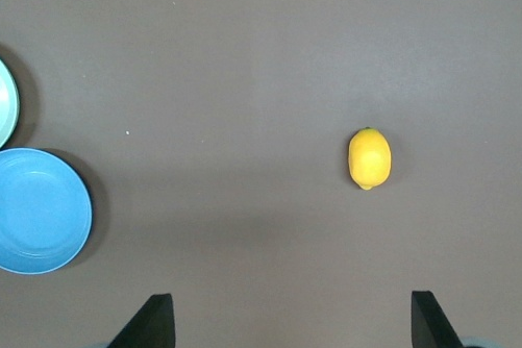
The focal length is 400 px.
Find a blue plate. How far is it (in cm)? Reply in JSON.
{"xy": [38, 207], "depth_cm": 62.4}
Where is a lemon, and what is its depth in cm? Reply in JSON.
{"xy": [369, 146], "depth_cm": 57.9}
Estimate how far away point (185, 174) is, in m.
0.630
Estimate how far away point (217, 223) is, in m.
0.639
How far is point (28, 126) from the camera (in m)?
0.620
